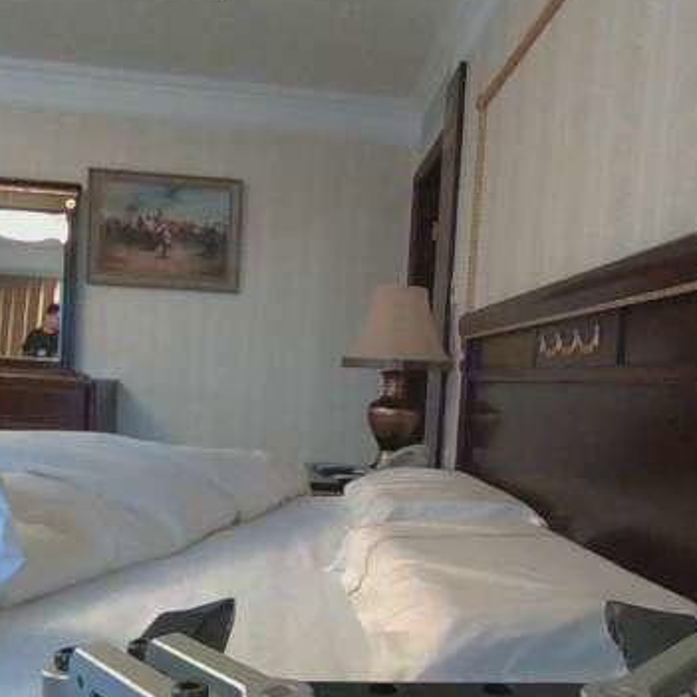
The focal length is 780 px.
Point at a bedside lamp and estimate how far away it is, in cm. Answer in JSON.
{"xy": [396, 342], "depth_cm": 285.4}
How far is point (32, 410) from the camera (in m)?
3.616
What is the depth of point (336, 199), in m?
4.157
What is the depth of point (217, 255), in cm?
410.7
